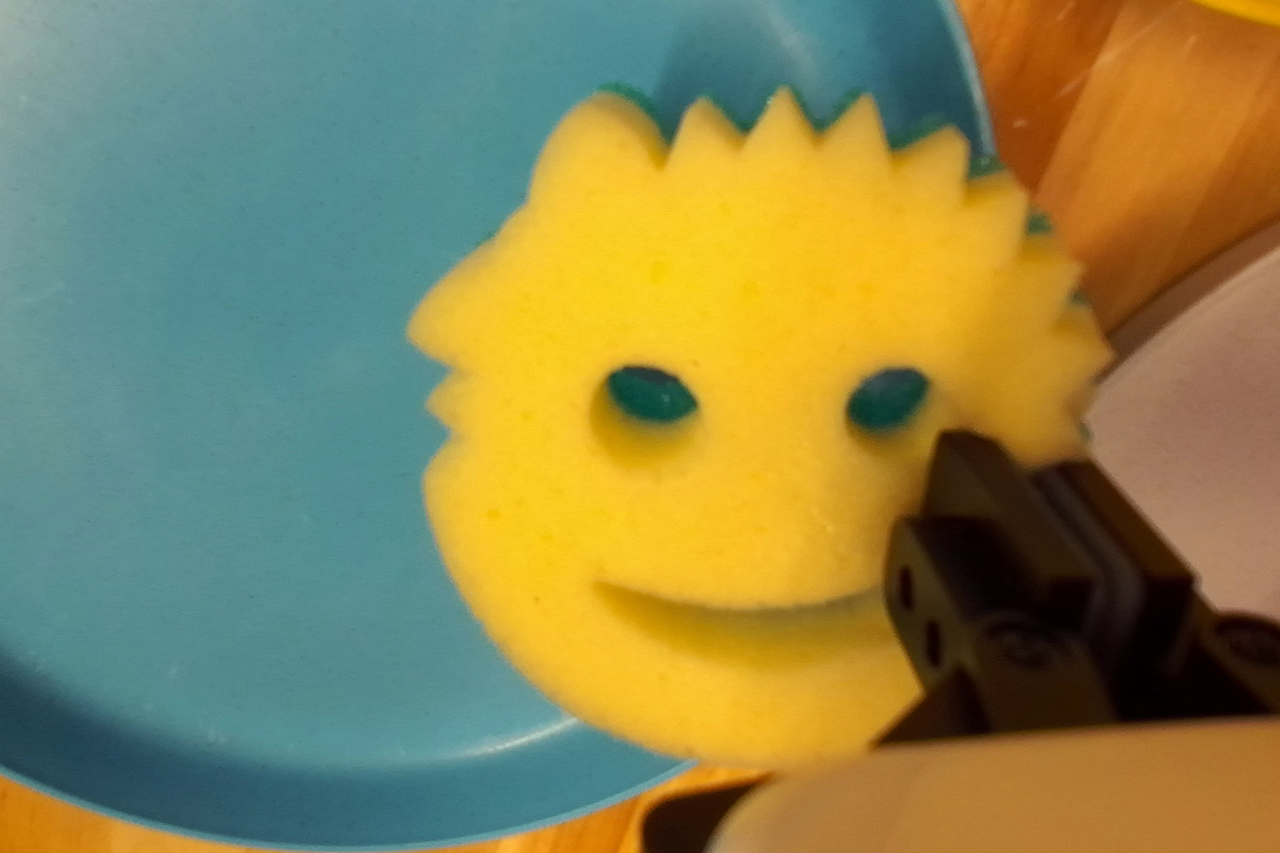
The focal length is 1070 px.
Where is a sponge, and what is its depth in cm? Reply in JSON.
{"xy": [740, 254], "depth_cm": 13.7}
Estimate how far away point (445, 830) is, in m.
0.268
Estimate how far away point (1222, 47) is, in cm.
20.2
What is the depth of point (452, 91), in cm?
19.2
